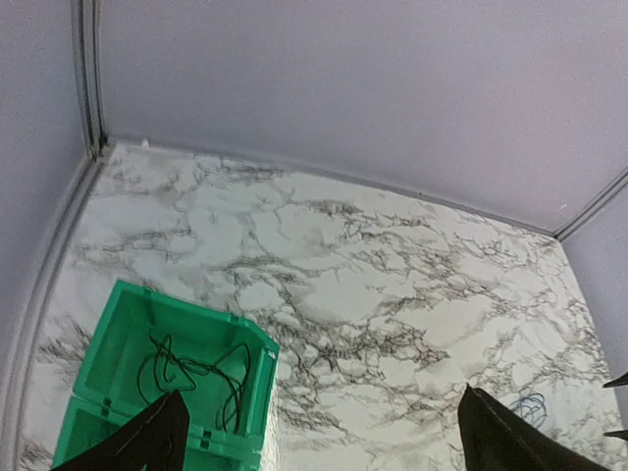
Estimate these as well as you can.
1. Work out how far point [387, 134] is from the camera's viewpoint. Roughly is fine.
546 millimetres.
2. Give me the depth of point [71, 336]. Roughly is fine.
295 millimetres.
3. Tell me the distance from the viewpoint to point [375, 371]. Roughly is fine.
402 millimetres.
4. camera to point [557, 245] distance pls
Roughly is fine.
776 millimetres.
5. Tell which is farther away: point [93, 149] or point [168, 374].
Point [93, 149].
